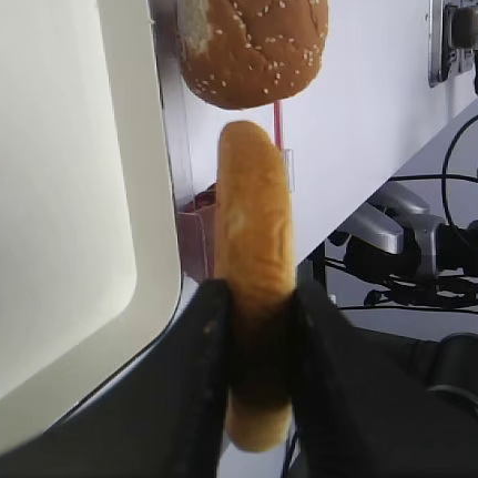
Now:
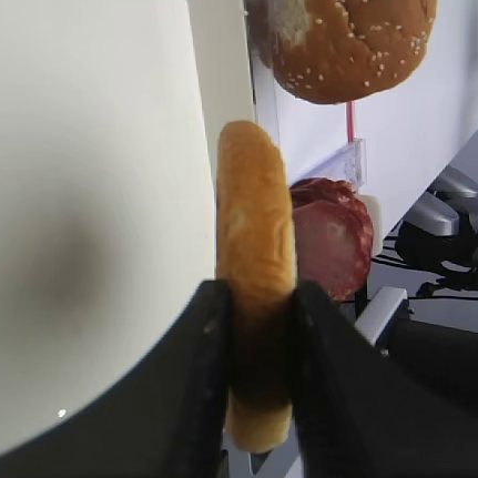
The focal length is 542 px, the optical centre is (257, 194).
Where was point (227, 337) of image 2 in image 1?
on the gripper
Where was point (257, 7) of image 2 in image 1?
[171, 17]
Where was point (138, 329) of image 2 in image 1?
[39, 316]
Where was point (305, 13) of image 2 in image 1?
[207, 24]
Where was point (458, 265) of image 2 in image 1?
[404, 280]
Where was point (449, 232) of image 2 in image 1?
[394, 246]
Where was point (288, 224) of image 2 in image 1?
moved
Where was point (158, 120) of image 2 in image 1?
[64, 117]
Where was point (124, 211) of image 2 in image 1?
[26, 201]
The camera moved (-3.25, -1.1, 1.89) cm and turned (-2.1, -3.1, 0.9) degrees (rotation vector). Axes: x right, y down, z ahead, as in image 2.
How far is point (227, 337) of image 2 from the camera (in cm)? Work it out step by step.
Same point in image 1: it moves with the camera, so can't triangulate
Depth by eye: about 11.2 cm
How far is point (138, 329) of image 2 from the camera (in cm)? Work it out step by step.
Same point in image 1: (39, 316)
Lens distortion: small
Without the rotation = (39, 316) rotated by (2.1, 3.1, -0.9) degrees = (76, 296)
Disparity in x = 76 - 138 = -62 px
Pixels from centre = 76 - 257 = -181 px
Depth = (focal length * move right - pixels from centre * move ahead) / disparity = (542 * (-3.25) - (-181) * 1.89) / (-62) = (-1761.5 - (-342.09)) / (-62) = -1419.41 / (-62) = 22.9 cm
